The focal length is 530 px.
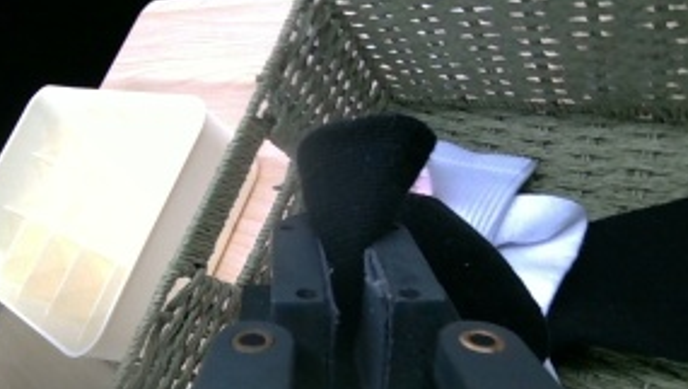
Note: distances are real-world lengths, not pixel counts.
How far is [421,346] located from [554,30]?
225 mm

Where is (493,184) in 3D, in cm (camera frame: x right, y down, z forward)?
(7.6, -0.5, 28.0)

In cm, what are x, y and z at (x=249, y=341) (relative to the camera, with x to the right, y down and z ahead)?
(-1.3, 2.0, 7.1)

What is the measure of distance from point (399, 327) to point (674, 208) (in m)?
0.230

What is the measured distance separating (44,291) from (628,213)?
433 mm

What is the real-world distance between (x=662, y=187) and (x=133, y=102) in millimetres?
377

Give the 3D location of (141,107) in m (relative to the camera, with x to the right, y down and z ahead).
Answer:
(-0.174, -0.075, 0.437)

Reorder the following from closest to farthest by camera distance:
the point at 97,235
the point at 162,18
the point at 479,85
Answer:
the point at 479,85 < the point at 97,235 < the point at 162,18

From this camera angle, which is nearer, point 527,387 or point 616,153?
point 527,387

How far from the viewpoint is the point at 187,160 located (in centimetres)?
34.7

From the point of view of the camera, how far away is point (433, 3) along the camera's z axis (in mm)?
277

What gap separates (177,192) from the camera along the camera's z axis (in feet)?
1.133

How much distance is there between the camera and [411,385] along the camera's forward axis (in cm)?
8.0

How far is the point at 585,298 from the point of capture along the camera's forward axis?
253 millimetres

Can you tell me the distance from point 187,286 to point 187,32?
0.394 metres

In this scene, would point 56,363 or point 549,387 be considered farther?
point 56,363

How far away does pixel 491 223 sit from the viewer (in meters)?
0.267

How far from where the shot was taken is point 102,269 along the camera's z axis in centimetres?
41.6

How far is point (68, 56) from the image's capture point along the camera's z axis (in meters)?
1.354

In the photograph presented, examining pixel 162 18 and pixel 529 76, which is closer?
pixel 529 76

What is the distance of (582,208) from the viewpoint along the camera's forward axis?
267 millimetres

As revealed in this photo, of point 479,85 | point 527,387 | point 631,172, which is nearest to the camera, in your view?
point 527,387

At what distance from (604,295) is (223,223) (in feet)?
0.604
